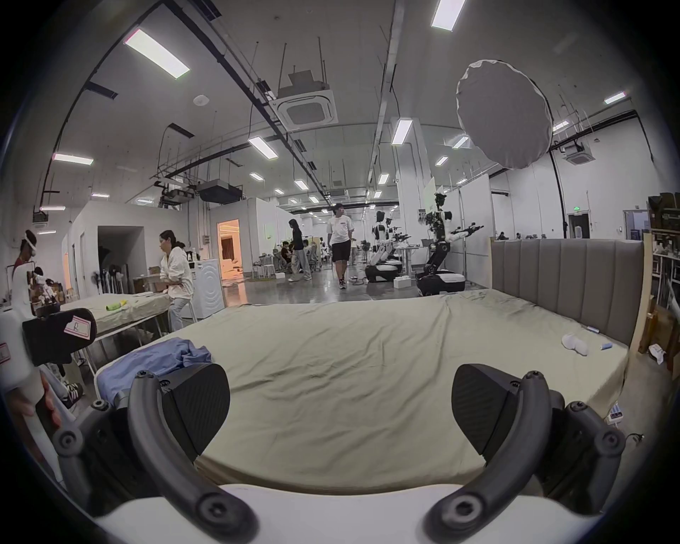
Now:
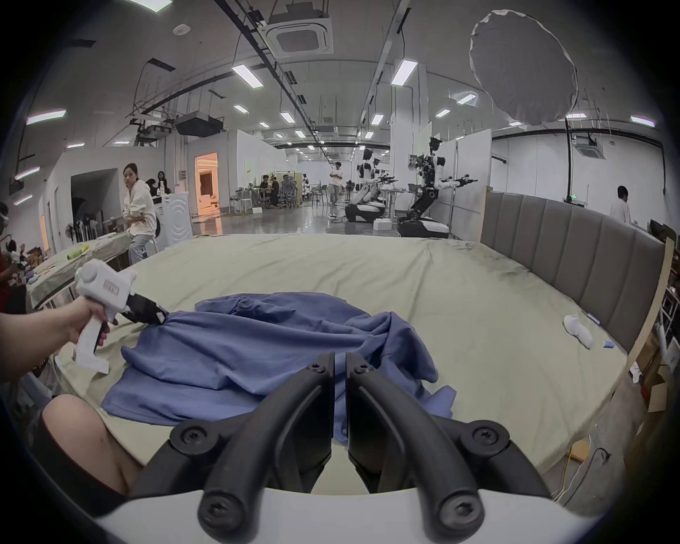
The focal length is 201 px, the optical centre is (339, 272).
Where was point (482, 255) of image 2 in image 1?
[493, 301]
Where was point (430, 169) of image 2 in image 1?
[439, 224]
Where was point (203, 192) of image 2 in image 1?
[225, 256]
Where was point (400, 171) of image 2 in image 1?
[411, 226]
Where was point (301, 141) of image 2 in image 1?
[314, 205]
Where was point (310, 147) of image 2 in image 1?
[324, 210]
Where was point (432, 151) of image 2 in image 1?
[439, 206]
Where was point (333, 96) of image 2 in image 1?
[340, 161]
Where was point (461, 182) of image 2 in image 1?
[469, 231]
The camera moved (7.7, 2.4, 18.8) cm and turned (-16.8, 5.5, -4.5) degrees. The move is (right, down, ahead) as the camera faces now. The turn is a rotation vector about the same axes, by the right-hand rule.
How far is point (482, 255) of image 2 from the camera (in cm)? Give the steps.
Match in image 1: (493, 301)
Lens distortion: too large to triangulate
Depth ≈ 84.2 cm
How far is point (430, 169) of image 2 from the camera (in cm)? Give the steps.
Match in image 1: (439, 224)
Lens distortion: too large to triangulate
Depth ≈ 223.0 cm
